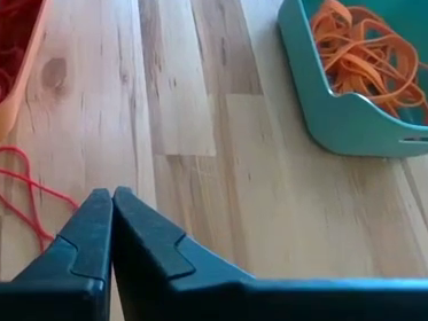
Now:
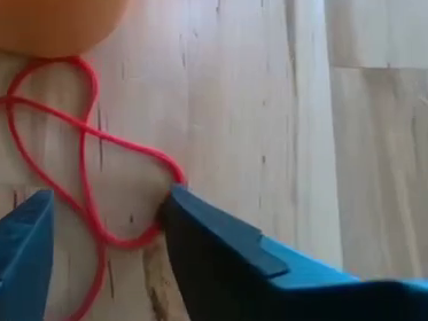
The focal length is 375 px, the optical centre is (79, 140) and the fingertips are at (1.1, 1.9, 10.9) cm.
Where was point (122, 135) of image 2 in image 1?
[51, 188]
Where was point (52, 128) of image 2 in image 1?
[14, 185]
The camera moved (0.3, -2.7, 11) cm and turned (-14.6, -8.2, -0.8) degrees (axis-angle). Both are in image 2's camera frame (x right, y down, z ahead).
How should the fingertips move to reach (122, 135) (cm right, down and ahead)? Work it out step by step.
Same point in image 1: (51, 188)
Lens distortion: small
Corrected for the turn = (51, 188) rotated by (14.6, 8.2, 0.8) degrees = (105, 92)
Shift in y = 92 − 135 = -43 px
Pixels from centre = 92 − 140 = -48 px
Depth = (focal length × move down − pixels from centre × move ahead) ÷ shift = (375 × (-2.7) − (-48) × 11) ÷ (-43) = (-1012.5 − (-528)) ÷ (-43) = -484.5 ÷ (-43) = 11.3 cm
Right of the camera = (x − centre x) × depth ÷ focal length = (122 − 79) × 11.3 ÷ 375 = 1.3 cm
Down from the camera = (y − centre y) × depth ÷ focal length = (135 − 140) × 11.3 ÷ 375 = -0.2 cm
From the fingertips = (right, down, depth) − fingertips = (1.3, -0.2, 11.3) − (1.1, 1.9, 10.9) = (0.2, -2.1, 0.4) cm
If I closed now, would that point be between the fingertips? maybe
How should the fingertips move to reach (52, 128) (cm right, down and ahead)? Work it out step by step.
Same point in image 1: (14, 185)
Lens distortion: small
Corrected for the turn = (14, 185) rotated by (14.6, 8.2, 0.8) degrees = (69, 88)
Shift in y = 88 − 128 = -40 px
Pixels from centre = 88 − 140 = -52 px
Depth = (focal length × move down − pixels from centre × move ahead) ÷ shift = (375 × (-2.7) − (-52) × 11) ÷ (-40) = (-1012.5 − (-572)) ÷ (-40) = -440.5 ÷ (-40) = 11.0 cm
Right of the camera = (x − centre x) × depth ÷ focal length = (52 − 79) × 11.0 ÷ 375 = -0.8 cm
Down from the camera = (y − centre y) × depth ÷ focal length = (128 − 140) × 11.0 ÷ 375 = -0.4 cm
From the fingertips = (right, down, depth) − fingertips = (-0.8, -0.4, 11.0) − (1.1, 1.9, 10.9) = (-1.9, -2.3, 0.1) cm
If I closed now, would that point be between the fingertips? no
